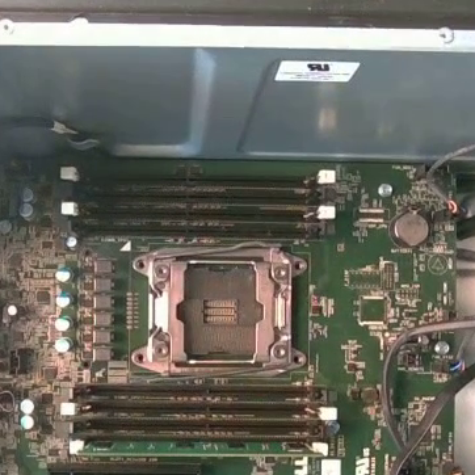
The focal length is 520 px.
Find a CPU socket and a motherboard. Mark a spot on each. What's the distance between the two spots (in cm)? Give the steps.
CPU socket: pixel (221, 302), depth ≈ 31.0 cm
Motherboard: pixel (188, 322), depth ≈ 30.9 cm
Difference across the image ≈ 2.3 cm
Depth difference = 31.0 − 30.9 = 0.1 cm
Total distance = √(difference across the image² + depth difference²) = √(2.3² + 0.1²) = 2.3 cm
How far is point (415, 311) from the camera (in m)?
0.313
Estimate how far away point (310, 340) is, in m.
0.313
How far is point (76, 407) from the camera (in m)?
0.296
